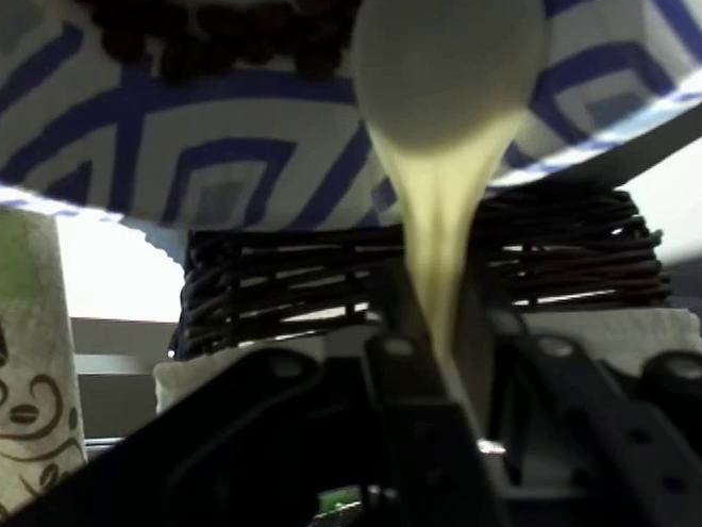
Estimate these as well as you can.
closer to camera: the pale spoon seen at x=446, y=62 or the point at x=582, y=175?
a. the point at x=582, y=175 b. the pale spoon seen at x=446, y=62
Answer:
b
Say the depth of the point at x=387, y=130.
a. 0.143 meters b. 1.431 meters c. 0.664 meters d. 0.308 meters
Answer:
a
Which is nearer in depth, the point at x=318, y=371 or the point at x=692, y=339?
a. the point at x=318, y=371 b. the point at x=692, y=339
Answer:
a
